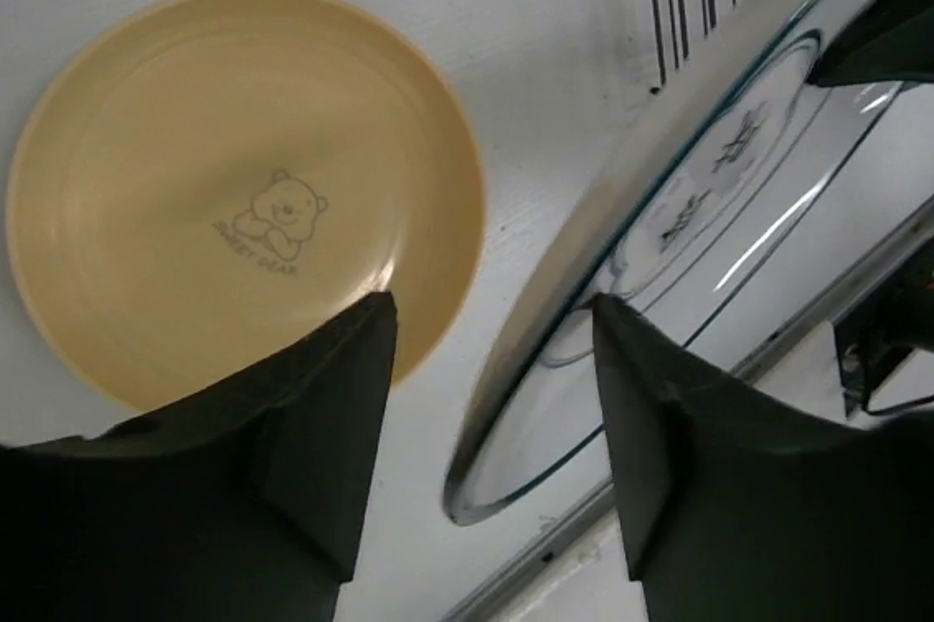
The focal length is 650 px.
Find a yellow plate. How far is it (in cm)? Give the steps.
Position in the image: (251, 160)
Opposite edges: (7, 219), (479, 163)
Apparent span = sqrt((479 - 7)^2 + (219 - 163)^2) = 475 px
Physical span: about 19.4 cm
Depth = focal length * physical span / apparent span = 650 * 19.4 / 475 = 26.5 cm
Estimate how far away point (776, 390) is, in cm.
57.3
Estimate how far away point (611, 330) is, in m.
0.124
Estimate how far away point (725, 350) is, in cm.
52.6
